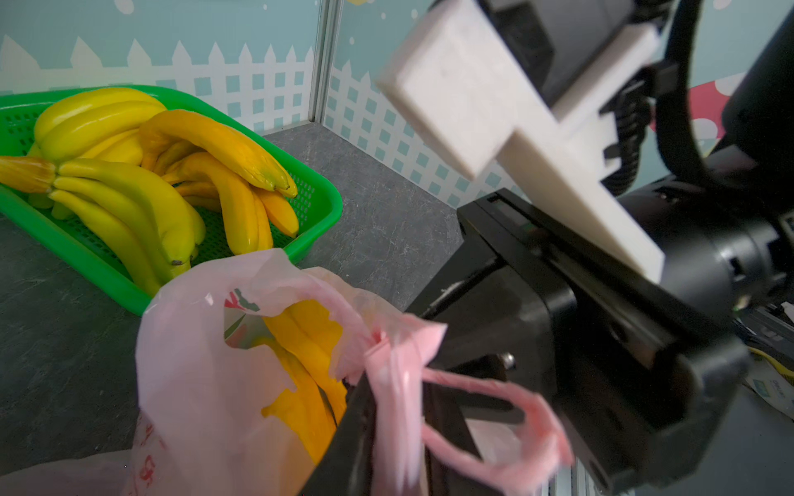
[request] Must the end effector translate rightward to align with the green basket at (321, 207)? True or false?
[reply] false
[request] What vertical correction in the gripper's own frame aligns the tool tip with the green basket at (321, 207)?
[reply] 6.1 cm down
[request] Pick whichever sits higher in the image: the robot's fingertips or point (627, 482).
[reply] the robot's fingertips
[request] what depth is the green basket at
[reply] around 42.2 cm
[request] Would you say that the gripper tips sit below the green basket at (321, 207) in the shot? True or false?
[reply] true
